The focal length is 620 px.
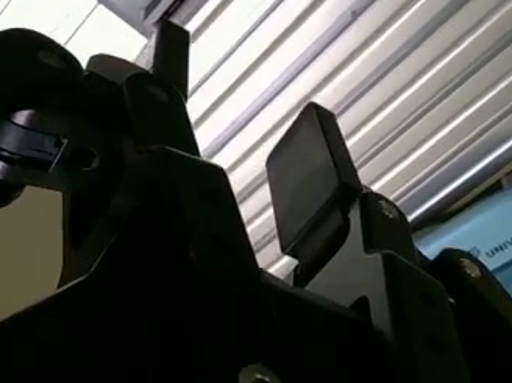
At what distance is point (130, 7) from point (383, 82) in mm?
156

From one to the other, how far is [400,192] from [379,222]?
0.318 meters

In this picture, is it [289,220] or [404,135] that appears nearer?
[289,220]

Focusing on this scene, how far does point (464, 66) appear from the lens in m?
0.369

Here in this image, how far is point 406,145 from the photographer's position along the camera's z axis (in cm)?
40.2

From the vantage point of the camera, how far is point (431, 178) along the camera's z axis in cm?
42.0

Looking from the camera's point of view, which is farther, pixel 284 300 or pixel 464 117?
pixel 464 117

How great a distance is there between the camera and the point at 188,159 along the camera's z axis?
0.096m

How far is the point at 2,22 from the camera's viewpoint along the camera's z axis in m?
0.334

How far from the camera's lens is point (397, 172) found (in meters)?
0.415

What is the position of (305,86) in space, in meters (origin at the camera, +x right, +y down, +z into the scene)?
(0.030, -0.064, 0.372)

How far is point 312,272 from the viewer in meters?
0.128

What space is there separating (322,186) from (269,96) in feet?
0.812

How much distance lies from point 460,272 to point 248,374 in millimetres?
61

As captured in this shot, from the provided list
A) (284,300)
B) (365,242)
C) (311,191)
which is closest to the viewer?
(284,300)

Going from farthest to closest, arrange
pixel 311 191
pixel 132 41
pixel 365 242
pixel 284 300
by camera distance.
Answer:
pixel 132 41 > pixel 311 191 > pixel 365 242 > pixel 284 300

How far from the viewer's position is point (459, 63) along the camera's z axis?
368mm

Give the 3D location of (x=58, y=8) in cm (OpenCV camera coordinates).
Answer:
(-11.1, -10.3, 33.1)

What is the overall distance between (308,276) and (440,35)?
0.269 meters

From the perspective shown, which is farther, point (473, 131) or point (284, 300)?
point (473, 131)

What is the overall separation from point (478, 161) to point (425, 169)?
0.113 feet

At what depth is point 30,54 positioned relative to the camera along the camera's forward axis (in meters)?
0.103

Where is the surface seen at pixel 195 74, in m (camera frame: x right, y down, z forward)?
(-0.036, -0.070, 0.362)
